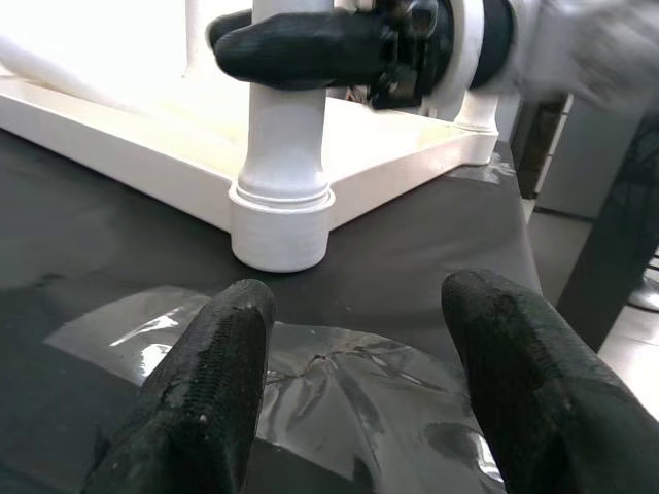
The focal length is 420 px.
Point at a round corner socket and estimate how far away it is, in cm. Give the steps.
Pixel: (278, 237)
Opposite edges: (232, 227), (328, 233)
Apparent size = sqrt((328 - 232)^2 + (233 - 227)^2) = 96 px
Physical size: about 5.2 cm
Distance = focal length * physical size / apparent size = 420 * 5.2 / 96 = 22.8 cm
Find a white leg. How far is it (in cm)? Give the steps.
Pixel: (282, 198)
Opposite edges: (238, 175), (329, 184)
Apparent size = sqrt((329 - 238)^2 + (184 - 175)^2) = 91 px
Physical size: about 4.7 cm
Distance = focal length * physical size / apparent size = 420 * 4.7 / 91 = 21.7 cm
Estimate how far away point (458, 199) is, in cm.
39.3
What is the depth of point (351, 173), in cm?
27.9
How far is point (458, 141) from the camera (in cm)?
44.5
